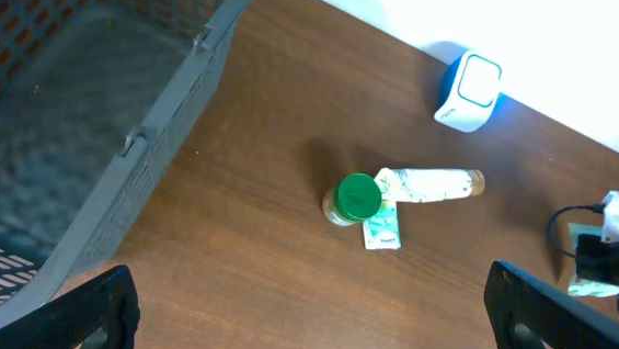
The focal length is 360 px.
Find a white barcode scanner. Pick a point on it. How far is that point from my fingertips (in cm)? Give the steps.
Where the fingertips would meet: pixel (310, 284), depth ≈ 9.5 cm
White barcode scanner: pixel (469, 92), depth ≈ 63.8 cm
Forward = object depth - fingertip depth = 63.8 - 9.5 = 54.3 cm
Right of the fingertips ≈ 28.0 cm
Down from the fingertips ≈ -15.1 cm
Distance = sqrt(forward^2 + right^2 + down^2) = sqrt(54.3^2 + 28.0^2 + (-15.1)^2) = 62.9 cm
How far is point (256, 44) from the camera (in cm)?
63.2
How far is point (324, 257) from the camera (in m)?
0.547
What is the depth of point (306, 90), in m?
0.629
